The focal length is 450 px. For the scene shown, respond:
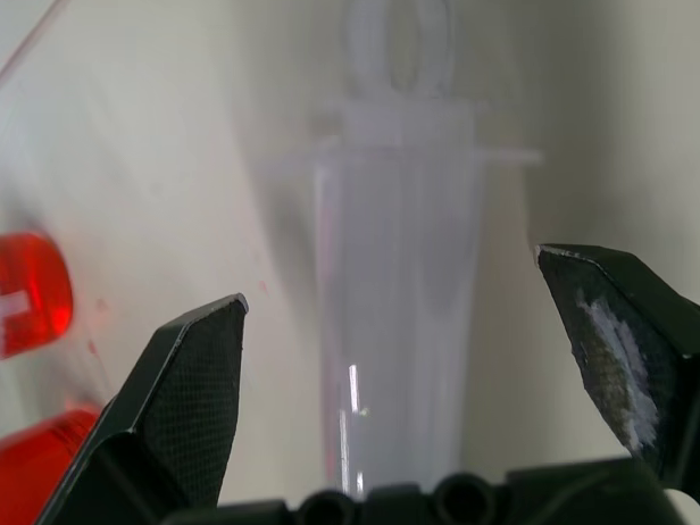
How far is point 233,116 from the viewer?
0.450 feet

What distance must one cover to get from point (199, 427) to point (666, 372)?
0.231ft

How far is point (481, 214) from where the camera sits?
10.0cm

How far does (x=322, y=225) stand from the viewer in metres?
0.12

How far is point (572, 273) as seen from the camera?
8.4 centimetres

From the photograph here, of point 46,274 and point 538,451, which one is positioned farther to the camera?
point 46,274

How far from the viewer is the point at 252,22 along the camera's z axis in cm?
12.7

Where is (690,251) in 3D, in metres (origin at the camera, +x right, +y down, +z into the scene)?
(0.067, -0.002, 0.088)

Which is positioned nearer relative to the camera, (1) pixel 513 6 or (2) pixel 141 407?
(2) pixel 141 407

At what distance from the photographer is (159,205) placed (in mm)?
163

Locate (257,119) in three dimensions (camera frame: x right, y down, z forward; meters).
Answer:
(-0.027, -0.042, 0.132)

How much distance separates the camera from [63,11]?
172 mm

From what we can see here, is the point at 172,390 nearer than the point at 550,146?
Yes

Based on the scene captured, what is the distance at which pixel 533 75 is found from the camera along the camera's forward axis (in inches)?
3.66

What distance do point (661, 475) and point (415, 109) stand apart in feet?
0.26

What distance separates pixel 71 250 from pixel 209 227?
0.10 m

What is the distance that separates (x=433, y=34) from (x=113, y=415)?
93 mm
